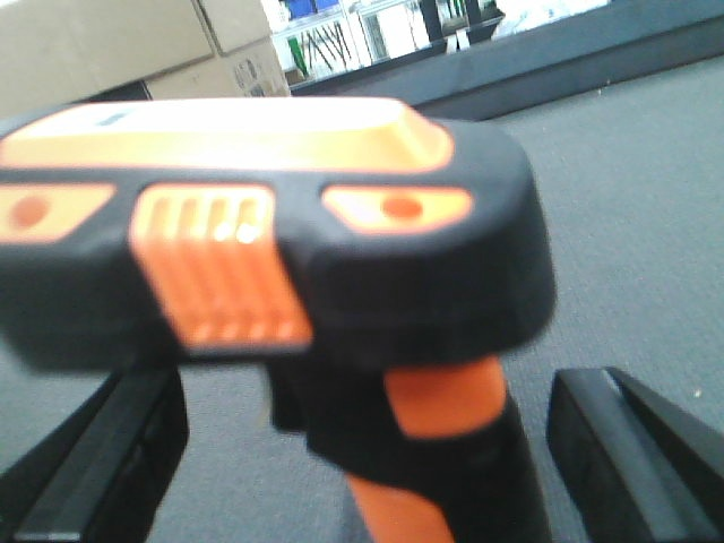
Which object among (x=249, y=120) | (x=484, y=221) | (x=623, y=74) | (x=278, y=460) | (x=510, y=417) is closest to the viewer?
(x=484, y=221)

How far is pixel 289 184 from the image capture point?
9.4 cm

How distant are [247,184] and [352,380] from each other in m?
0.048

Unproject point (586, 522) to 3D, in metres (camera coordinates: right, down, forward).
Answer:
(0.045, 0.053, 0.113)

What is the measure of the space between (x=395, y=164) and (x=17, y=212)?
6.4 cm

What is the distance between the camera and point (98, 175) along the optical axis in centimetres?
9.7

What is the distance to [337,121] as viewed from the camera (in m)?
0.106

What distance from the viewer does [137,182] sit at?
96 mm

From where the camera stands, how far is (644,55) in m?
0.605

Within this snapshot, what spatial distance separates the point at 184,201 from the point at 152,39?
2.298 feet

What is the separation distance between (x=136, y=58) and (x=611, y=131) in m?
0.567

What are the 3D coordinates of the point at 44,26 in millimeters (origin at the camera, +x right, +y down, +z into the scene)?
(-394, -287, 700)

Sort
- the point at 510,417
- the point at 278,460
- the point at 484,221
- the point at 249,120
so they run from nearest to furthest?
the point at 484,221 < the point at 249,120 < the point at 510,417 < the point at 278,460

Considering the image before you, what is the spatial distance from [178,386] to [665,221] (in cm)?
34.1

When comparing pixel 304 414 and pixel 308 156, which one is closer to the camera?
pixel 308 156

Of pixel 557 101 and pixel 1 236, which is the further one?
pixel 557 101

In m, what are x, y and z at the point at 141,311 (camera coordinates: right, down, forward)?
(-0.037, 0.009, 0.094)

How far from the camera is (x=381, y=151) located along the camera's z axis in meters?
0.099

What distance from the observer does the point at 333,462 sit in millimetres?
132

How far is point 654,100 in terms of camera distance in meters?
0.545

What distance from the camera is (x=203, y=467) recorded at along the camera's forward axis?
0.258m

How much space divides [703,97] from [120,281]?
56.9 cm

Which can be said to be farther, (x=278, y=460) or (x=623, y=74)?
(x=623, y=74)
